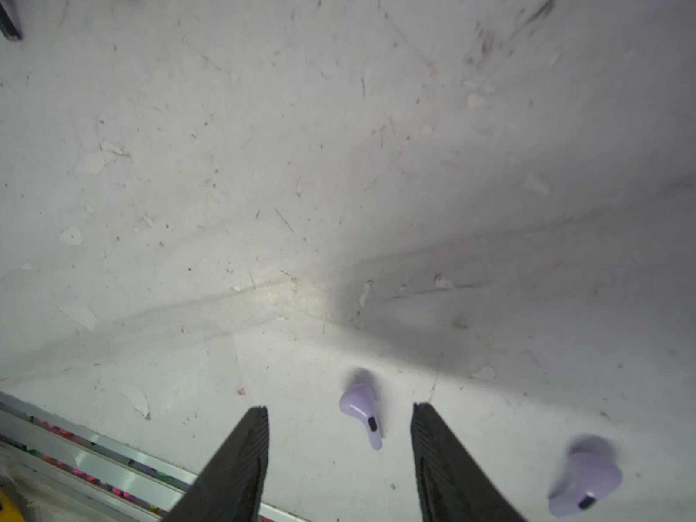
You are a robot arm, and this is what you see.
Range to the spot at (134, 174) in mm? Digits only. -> 143
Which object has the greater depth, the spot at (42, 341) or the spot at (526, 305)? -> spot at (42, 341)
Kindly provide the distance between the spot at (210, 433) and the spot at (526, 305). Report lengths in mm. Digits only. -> 174
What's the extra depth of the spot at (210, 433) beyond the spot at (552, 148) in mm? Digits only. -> 64
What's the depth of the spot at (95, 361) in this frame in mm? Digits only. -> 177
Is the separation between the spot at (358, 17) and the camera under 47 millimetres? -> No
